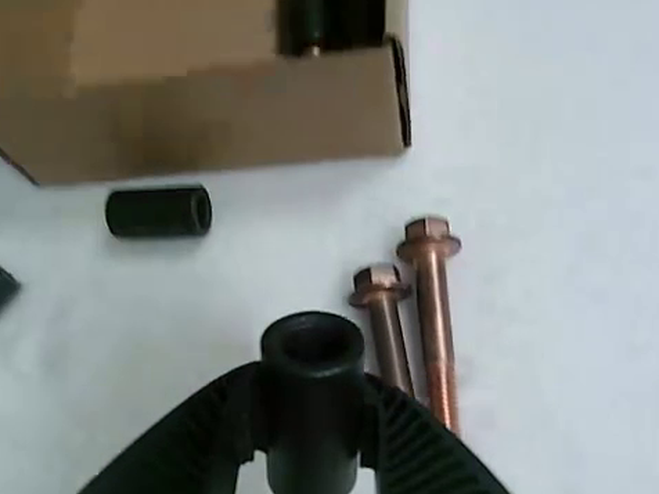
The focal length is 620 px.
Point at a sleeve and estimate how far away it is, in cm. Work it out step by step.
Pixel: (312, 436)
Edge pixels: (262, 410), (364, 410)
Span in the image = 364 - 262 = 102 px
True span ≈ 2.0 cm
Depth = focal length × true span / span in the image = 620 × 2.0 / 102 = 12.2 cm
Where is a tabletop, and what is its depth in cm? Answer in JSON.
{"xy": [596, 173], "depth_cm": 21.2}
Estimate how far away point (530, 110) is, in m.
0.227
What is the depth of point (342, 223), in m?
0.224
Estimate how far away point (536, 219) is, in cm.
21.1
